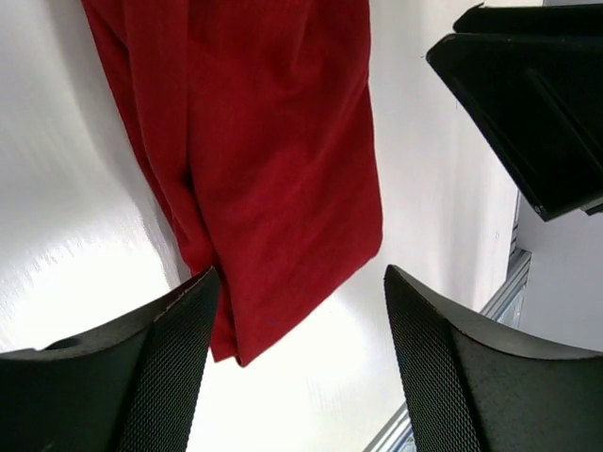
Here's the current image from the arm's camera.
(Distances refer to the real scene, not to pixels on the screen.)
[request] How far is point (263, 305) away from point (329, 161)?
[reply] About 0.103 m
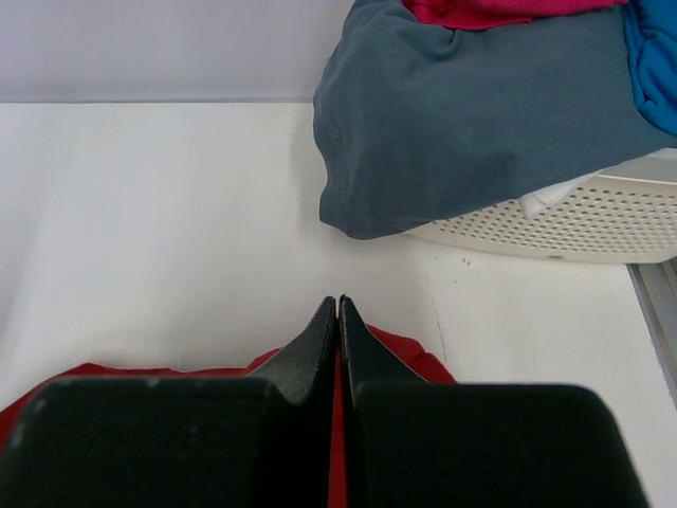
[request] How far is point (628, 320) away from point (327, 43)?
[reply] About 0.451 m
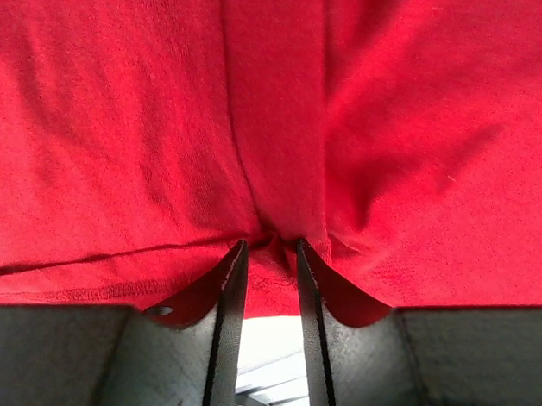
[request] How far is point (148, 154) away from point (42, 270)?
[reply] About 0.127 m
